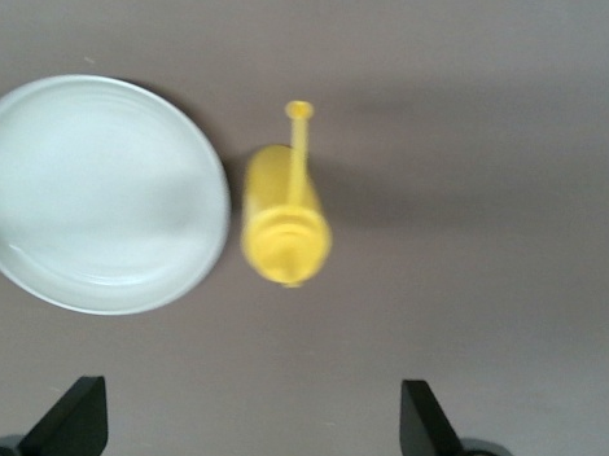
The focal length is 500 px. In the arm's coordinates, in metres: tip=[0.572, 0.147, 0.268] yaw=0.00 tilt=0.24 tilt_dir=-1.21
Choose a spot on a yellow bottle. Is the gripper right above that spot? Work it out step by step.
Yellow bottle: pixel (287, 237)
Spot straight below the gripper: (250, 229)
Offset right in the image: about 0.020 m
Offset up in the image: about 0.004 m
Image right, in the arm's axes = (cos(yaw), sin(yaw)) = (cos(0.00), sin(0.00)) = (1.000, 0.000)
Image up, in the arm's axes = (-sin(yaw), cos(yaw)) = (0.000, 1.000)
Move = offset right * image right + offset up * image up = 0.020 * (1.000, 0.000) + 0.004 * (0.000, 1.000) = (0.020, 0.004) m
Goal = tip + move = (0.572, 0.147) + (0.020, 0.004) = (0.592, 0.151) m
Distance to move = sqrt(0.020^2 + 0.004^2) = 0.02040 m
Lined up (within 0.02 m)? 0.02040 >= 0.02, so no
